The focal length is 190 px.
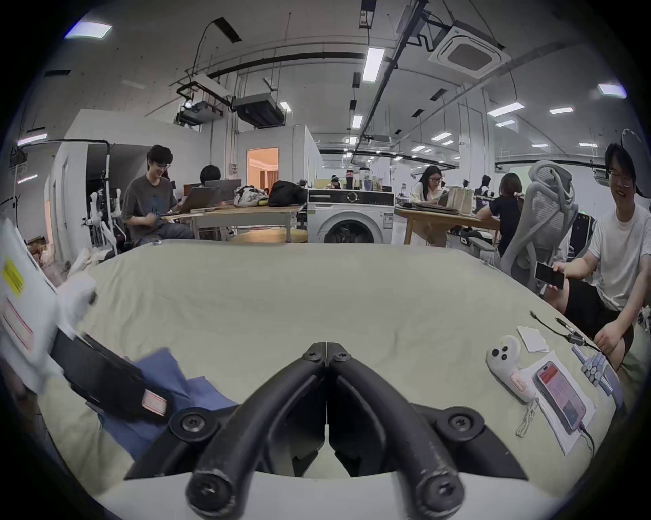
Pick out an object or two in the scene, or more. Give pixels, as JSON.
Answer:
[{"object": "white controller", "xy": [507, 365]}, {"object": "phone", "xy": [559, 393]}, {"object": "shirt", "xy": [168, 376]}]

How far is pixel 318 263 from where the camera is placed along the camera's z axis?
0.685m

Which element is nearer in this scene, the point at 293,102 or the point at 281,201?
the point at 281,201

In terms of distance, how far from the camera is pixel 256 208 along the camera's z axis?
111.5 cm

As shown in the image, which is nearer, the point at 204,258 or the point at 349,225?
the point at 204,258

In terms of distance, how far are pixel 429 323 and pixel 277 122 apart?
6.525 m

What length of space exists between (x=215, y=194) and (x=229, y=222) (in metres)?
0.283

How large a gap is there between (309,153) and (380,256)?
6.311 m

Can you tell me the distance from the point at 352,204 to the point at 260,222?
623 millimetres

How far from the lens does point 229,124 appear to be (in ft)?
14.863

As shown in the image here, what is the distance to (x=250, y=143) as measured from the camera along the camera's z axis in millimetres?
5198

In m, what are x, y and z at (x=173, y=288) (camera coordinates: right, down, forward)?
(-0.440, 0.083, 0.441)

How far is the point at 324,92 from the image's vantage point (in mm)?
5300

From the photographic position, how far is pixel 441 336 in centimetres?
30.9

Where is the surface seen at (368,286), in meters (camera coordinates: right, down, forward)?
(0.116, 0.072, 0.513)

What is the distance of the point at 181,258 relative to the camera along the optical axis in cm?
68.9

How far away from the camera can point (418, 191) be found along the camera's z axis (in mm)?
1837
